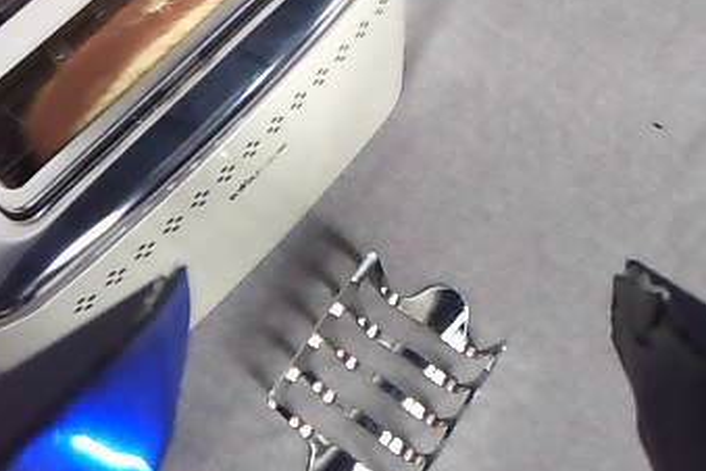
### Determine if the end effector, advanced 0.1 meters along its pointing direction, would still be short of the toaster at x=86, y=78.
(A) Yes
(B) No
A

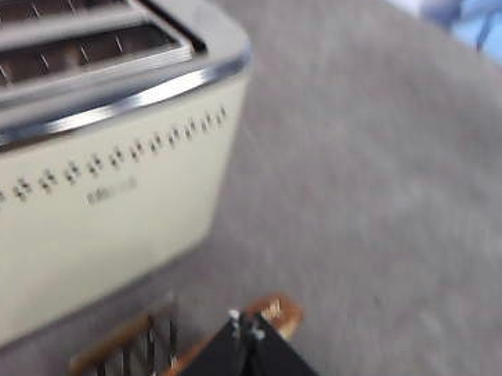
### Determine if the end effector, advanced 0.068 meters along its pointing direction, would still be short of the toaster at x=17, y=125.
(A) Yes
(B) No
A

